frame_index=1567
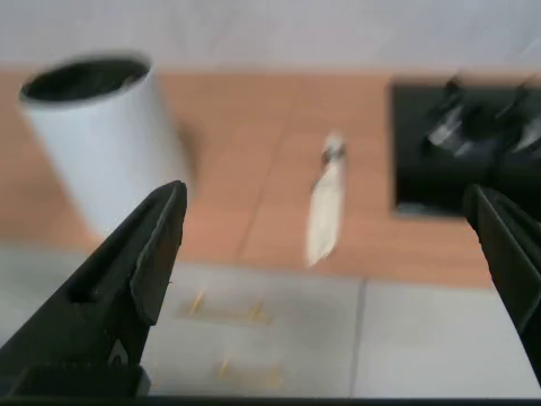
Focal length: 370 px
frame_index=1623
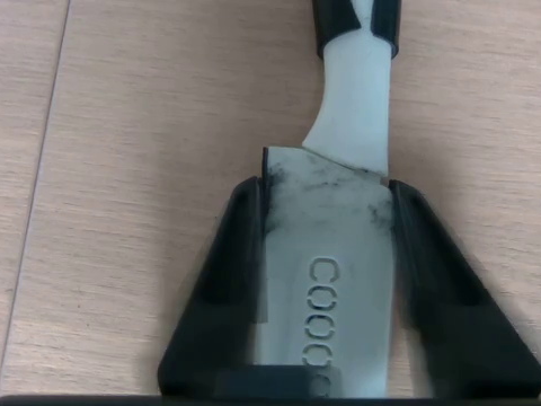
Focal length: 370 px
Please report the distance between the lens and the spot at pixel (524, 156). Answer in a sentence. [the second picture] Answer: The spot at pixel (524, 156) lies at roughly 142 mm from the camera.
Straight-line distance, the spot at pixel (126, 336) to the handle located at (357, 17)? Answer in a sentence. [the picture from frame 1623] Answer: Between the spot at pixel (126, 336) and the handle located at (357, 17), the distance is 147 mm.
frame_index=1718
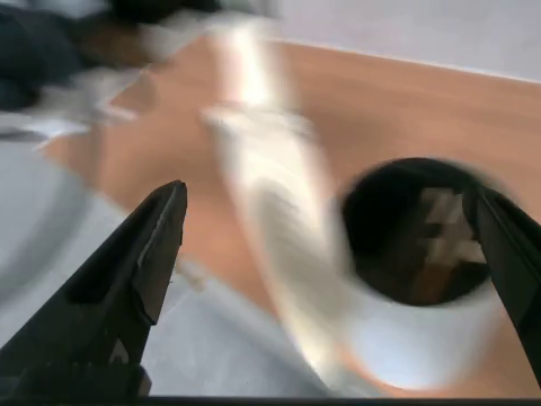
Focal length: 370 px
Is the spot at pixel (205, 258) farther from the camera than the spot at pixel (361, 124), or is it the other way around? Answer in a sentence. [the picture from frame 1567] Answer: Of the spot at pixel (205, 258) and the spot at pixel (361, 124), the one with the larger depth is the spot at pixel (361, 124).
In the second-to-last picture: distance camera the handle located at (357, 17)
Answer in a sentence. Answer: The z-distance from the camera to the handle located at (357, 17) is 134 mm.
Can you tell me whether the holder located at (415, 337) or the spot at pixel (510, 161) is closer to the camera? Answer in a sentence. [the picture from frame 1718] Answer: The holder located at (415, 337) and the spot at pixel (510, 161) differ in depth, and the closer of them is the holder located at (415, 337).
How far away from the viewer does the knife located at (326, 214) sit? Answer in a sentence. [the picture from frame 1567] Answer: Seen from the camera, the knife located at (326, 214) lies at a depth of 489 mm.
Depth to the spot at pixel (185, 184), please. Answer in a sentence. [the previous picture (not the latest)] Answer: Relative to the camera, the spot at pixel (185, 184) sits at a depth of 148 mm.
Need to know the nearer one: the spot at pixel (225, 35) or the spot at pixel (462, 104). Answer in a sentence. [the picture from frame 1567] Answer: Of the spot at pixel (225, 35) and the spot at pixel (462, 104), the camera is closer to the spot at pixel (462, 104).
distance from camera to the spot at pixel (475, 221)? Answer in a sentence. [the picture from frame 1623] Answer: Along the camera's viewing axis, the spot at pixel (475, 221) is 140 mm out.
